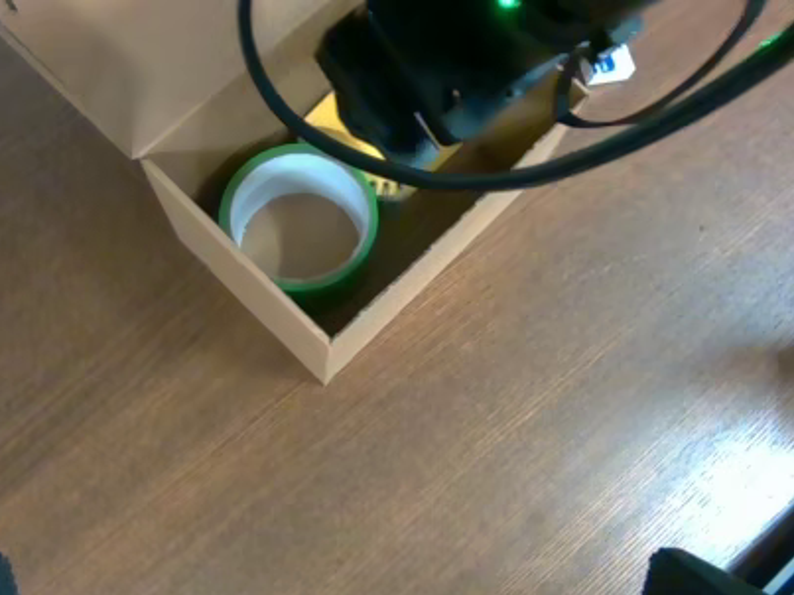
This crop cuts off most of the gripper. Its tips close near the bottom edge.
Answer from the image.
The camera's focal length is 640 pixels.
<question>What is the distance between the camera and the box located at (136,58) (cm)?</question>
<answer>Approximately 33.3 cm</answer>
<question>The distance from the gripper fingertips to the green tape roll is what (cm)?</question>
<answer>Approximately 32.7 cm</answer>
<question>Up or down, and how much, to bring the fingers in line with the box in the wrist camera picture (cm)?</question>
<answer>Up 6.6 cm</answer>
